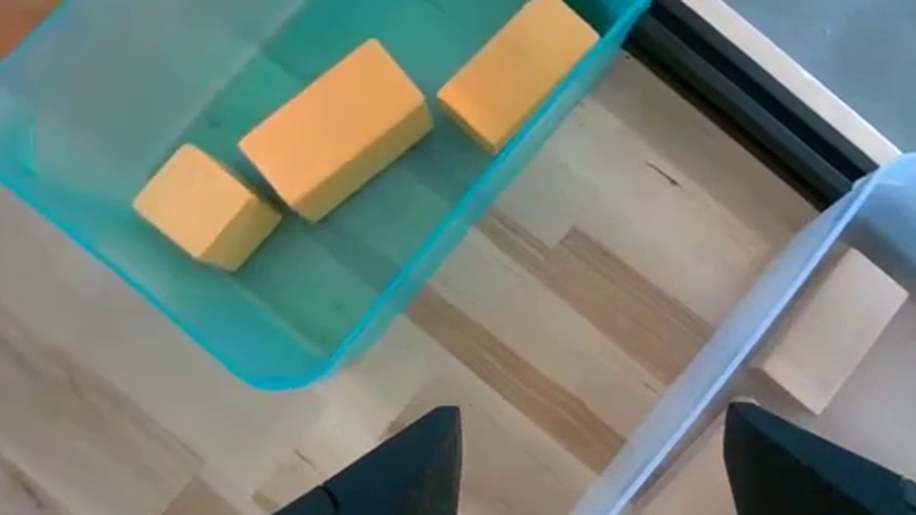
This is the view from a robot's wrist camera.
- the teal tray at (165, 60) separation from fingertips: 8.7 inches.
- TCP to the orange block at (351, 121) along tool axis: 5.2 inches.
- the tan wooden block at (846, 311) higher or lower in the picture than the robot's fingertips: Higher.
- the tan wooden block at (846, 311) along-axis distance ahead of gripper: 5.1 inches.
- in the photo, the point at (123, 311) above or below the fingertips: Above.
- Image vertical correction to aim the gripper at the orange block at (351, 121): Up.
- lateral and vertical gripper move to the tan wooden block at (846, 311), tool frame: 4.2 inches to the right, 1.0 inches down.
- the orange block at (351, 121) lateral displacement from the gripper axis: 3.0 inches to the left.
